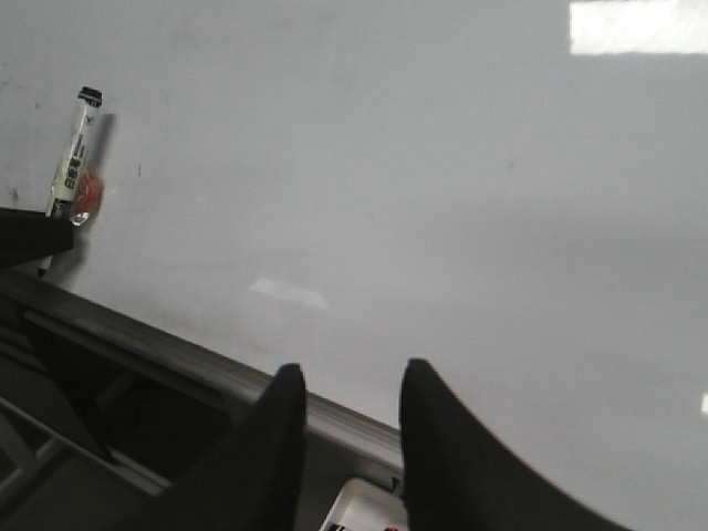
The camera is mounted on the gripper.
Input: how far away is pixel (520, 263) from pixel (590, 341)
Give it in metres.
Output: 0.046
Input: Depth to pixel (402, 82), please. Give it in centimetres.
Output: 29.7
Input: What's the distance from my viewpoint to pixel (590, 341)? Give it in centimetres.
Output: 24.1
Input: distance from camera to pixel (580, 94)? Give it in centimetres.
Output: 25.5
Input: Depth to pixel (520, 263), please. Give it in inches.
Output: 10.2
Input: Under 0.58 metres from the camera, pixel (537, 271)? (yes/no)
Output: yes
